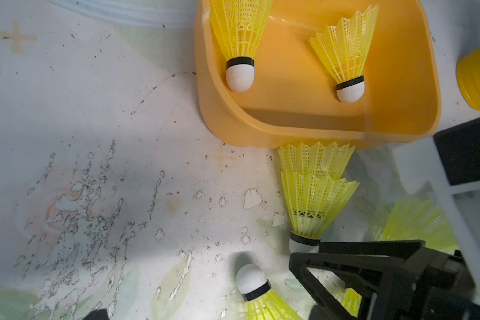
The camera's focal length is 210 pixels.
### Tell me whether the neon yellow-green shuttlecock at pixel (318,160) sits left of the fingers. Write 1 for yes and 0 for no.
0

### Robot: what's my move to the shallow yellow-orange plastic storage box at pixel (290,108) in my own frame, on all axes? Use a full sentence.
The gripper-frame move from the fingertips to the shallow yellow-orange plastic storage box at pixel (290,108) is 90 mm to the right, 56 mm up and 185 mm forward.

### How far in front of the end effector tip, along its axis, is the neon yellow-green shuttlecock at pixel (318,160)? Use a full sentence.
Only counting the approach direction, the neon yellow-green shuttlecock at pixel (318,160) is forward of the fingertip plane by 113 mm.

### In the tool frame, what's the up-or-down component of the offset to the neon yellow-green shuttlecock at pixel (318,160) from the tool axis? Use a full sentence.
To line the gripper up with the neon yellow-green shuttlecock at pixel (318,160) in its own frame, it must move 26 mm up.

